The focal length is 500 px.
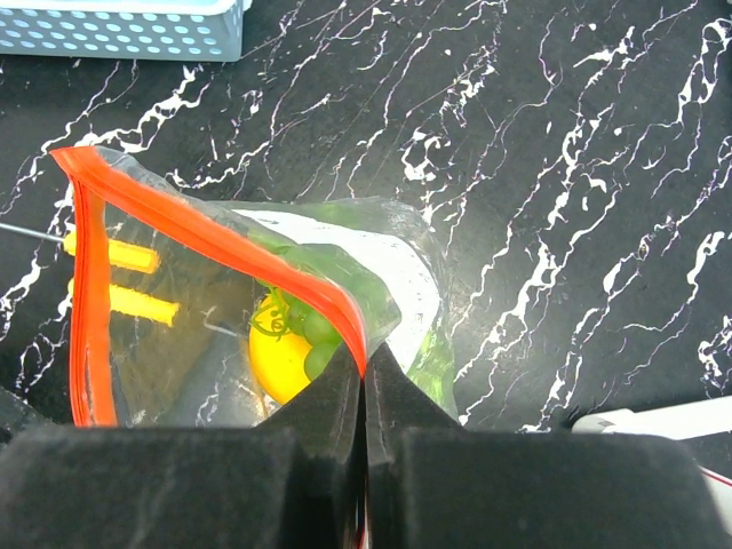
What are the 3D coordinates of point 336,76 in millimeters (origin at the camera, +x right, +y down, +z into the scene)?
(-23, -158, 395)

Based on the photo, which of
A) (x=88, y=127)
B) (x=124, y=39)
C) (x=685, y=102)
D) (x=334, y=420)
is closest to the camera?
(x=334, y=420)

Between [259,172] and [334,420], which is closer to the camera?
[334,420]

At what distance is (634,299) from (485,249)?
13.0 cm

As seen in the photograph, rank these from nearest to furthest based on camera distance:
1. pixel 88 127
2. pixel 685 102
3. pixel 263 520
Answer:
pixel 263 520
pixel 88 127
pixel 685 102

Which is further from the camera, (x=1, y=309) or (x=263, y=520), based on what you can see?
(x=1, y=309)

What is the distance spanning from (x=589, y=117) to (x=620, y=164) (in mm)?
46

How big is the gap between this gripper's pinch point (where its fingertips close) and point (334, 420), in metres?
0.065

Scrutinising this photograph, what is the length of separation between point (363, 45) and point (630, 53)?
0.738ft

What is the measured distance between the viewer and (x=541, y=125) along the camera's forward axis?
0.404 m

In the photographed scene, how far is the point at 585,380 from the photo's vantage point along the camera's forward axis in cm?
39.6

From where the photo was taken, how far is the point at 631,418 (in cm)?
37.6

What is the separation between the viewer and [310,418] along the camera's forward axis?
3.34 inches

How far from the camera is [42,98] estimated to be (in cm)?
37.9

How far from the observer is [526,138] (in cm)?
40.3

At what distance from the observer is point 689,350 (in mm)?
403

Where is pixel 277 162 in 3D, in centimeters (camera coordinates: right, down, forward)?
(-6.9, -8.7, 38.8)

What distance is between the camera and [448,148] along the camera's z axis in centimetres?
39.8

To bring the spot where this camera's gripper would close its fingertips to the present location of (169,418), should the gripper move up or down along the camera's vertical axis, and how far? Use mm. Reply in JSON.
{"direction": "down", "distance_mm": 88}

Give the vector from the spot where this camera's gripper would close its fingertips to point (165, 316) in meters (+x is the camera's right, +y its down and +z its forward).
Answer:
(-0.148, 0.011, 0.220)

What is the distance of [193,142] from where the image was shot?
0.385m

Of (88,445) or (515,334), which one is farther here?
(515,334)

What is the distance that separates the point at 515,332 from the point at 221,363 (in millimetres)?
230

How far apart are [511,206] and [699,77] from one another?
0.200 m

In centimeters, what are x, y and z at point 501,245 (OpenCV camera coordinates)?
(10.9, -2.3, 39.7)

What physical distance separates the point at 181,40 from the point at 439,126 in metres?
0.201

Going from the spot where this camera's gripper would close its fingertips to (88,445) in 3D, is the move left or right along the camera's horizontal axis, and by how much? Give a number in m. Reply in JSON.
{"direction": "left", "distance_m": 0.018}
